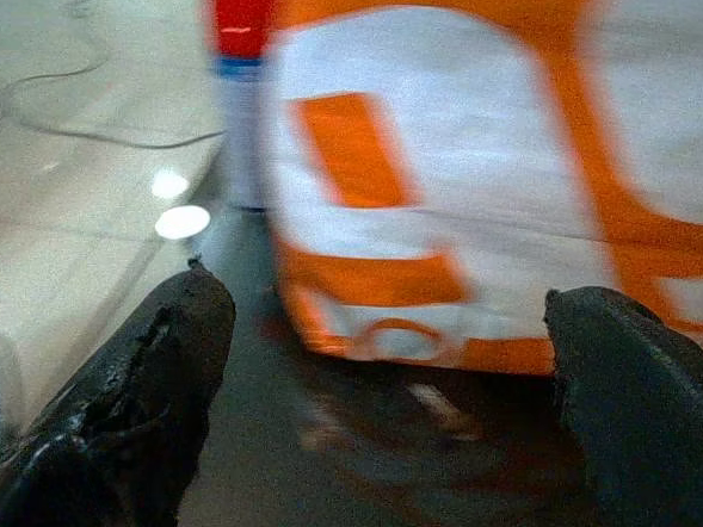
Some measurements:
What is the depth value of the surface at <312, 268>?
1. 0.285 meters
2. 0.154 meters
1
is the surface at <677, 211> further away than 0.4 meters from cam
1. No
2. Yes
1
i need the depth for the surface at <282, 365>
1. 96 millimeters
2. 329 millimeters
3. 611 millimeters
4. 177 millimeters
2
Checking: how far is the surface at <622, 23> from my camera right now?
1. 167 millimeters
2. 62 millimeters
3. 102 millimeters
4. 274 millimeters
1
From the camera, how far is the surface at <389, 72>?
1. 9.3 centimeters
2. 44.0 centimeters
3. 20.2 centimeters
3
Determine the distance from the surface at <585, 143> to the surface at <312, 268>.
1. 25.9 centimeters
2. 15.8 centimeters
2
